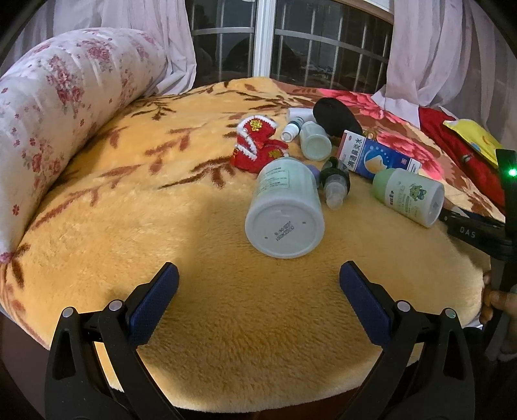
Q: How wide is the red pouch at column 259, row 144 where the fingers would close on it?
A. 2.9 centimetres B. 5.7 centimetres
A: B
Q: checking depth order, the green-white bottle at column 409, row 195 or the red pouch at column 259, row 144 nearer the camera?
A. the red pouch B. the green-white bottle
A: B
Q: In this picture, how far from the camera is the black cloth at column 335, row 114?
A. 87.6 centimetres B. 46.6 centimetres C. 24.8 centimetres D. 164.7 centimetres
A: C
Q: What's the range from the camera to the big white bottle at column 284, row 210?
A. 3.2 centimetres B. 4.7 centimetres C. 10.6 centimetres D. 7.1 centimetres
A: C
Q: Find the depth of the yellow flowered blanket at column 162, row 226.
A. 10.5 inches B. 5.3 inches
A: B
